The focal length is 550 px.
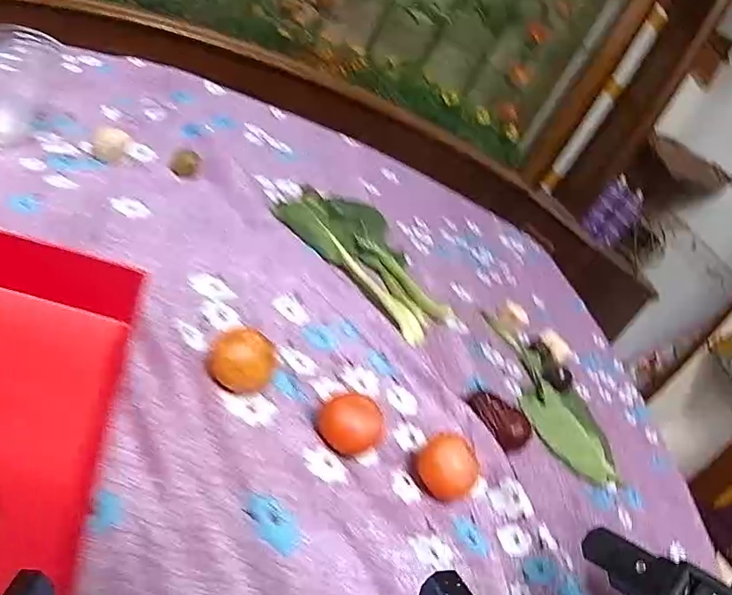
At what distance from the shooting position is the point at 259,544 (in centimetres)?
20.0

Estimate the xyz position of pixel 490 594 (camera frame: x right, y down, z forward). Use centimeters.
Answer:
(7.1, 14.6, 24.8)

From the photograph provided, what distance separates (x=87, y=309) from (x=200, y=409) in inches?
3.11

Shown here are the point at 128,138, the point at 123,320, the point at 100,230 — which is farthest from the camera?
the point at 128,138

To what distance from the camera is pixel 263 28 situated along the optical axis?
1257 mm

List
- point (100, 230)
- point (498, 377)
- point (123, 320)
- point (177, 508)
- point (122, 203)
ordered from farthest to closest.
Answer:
1. point (498, 377)
2. point (122, 203)
3. point (100, 230)
4. point (123, 320)
5. point (177, 508)

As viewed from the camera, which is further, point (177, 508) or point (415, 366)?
point (415, 366)

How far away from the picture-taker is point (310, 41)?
1.307 metres

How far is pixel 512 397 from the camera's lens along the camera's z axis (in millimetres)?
430

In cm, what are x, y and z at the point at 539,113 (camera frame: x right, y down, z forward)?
(54.6, -57.5, 156.3)

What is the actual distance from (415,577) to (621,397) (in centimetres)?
44.7

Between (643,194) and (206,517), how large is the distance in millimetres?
1868

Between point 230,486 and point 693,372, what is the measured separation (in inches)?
60.17

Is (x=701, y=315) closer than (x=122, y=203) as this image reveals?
No

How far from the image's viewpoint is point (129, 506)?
182 millimetres

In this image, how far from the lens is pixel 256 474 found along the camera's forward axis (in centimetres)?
23.0

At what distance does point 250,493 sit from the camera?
219mm

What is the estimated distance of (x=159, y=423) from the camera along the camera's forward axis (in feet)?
0.727

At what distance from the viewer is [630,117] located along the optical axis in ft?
5.173

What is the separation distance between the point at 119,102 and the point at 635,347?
69.57 inches

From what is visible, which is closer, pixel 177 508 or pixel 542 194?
pixel 177 508

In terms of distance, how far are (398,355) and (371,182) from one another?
34.6 centimetres

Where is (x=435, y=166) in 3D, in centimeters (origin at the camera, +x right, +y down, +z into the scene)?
(20.2, -36.7, 149.6)
